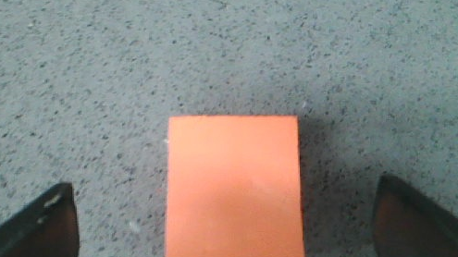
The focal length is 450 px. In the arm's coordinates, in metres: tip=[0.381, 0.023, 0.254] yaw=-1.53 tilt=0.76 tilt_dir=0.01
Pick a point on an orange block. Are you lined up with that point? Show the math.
Orange block: at (234, 201)
Where the gripper would land if it went straight down: (230, 240)
Offset right in the image ~ 0.002 m
Offset up in the image ~ 0.016 m
Image right, in the arm's axes = (cos(yaw), sin(yaw)) = (cos(-1.53), sin(-1.53)) = (0.041, -0.999)
Image up, in the arm's axes = (-sin(yaw), cos(yaw)) = (0.999, 0.041)
Move = offset right * image right + offset up * image up = 0.002 * (0.041, -0.999) + 0.016 * (0.999, 0.041) = (0.016, -0.001) m
Target = tip + move = (0.381, 0.023) + (0.016, -0.001) = (0.397, 0.022) m
Distance to move = sqrt(0.016**2 + (-0.001)**2) = 0.016 m
Lined up (within 0.02 m)? 0.016 < 0.02, so yes
